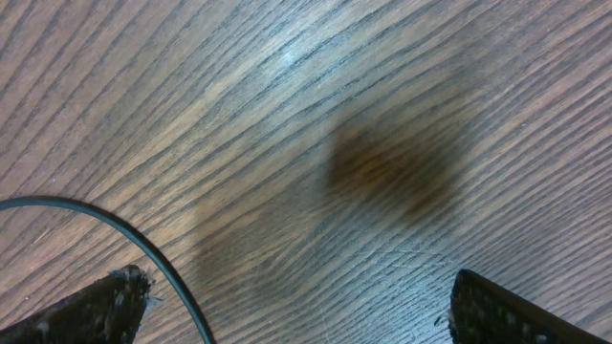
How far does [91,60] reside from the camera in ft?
0.434

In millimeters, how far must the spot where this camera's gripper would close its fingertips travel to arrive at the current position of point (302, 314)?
55

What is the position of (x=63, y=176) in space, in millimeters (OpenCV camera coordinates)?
(-112, 3, 144)

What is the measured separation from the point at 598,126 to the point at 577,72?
0.022m

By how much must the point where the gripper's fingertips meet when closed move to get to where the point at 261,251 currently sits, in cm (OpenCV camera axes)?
(-1.8, 0.1, 4.3)

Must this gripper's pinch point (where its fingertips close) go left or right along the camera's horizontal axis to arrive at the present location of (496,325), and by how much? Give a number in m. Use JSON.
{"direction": "right", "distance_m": 0.048}

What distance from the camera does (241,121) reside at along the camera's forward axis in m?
0.129

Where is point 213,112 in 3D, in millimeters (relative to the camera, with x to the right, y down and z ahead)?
(-37, -24, 130)

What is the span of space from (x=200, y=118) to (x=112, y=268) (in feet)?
0.285

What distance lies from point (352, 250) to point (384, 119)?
5.6 cm

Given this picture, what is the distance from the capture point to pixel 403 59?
11.7 centimetres

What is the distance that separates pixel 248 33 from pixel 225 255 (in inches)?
3.75

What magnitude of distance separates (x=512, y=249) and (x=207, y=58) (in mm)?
146

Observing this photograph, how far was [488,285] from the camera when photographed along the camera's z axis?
0.264 feet

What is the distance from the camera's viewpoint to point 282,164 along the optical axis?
0.426ft

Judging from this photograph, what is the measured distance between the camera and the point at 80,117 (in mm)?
137

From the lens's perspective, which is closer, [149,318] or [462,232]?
[462,232]

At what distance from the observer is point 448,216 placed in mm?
125

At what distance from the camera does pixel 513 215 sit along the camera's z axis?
12.2 centimetres

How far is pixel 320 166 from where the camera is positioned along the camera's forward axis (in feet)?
0.420

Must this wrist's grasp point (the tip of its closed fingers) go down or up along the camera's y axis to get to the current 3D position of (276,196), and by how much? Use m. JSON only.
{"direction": "up", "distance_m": 0.024}

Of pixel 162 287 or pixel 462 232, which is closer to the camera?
pixel 462 232

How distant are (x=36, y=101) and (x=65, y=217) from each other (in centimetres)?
5.5

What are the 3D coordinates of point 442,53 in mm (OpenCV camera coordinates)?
(52, -44, 115)
